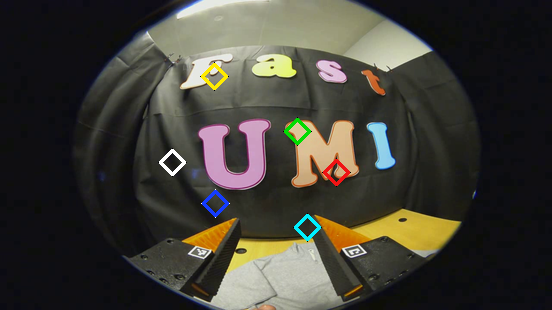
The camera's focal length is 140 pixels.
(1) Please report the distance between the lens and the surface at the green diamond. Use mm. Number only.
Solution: 582
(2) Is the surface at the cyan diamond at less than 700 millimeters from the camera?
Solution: Yes.
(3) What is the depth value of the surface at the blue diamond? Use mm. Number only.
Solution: 542
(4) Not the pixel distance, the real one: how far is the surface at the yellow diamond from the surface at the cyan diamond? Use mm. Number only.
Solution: 1029
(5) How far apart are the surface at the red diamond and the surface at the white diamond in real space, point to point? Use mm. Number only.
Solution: 765
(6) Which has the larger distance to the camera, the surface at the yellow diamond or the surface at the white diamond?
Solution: surface at the yellow diamond
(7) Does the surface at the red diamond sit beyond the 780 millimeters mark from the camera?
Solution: No.
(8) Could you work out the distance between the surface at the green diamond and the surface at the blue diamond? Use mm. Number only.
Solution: 515
